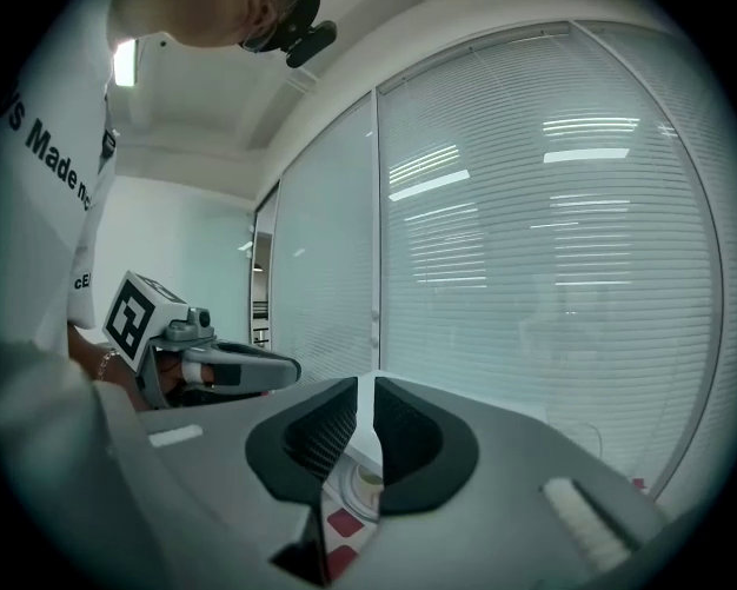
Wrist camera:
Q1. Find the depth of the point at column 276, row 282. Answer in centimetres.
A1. The point at column 276, row 282 sits about 124.4 cm away.

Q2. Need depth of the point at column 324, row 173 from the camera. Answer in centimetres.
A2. The point at column 324, row 173 sits about 87.2 cm away.

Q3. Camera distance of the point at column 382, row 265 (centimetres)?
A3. About 60.5 cm from the camera.

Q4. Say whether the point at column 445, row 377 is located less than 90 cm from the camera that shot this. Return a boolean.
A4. True

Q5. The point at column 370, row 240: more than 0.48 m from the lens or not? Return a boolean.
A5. True

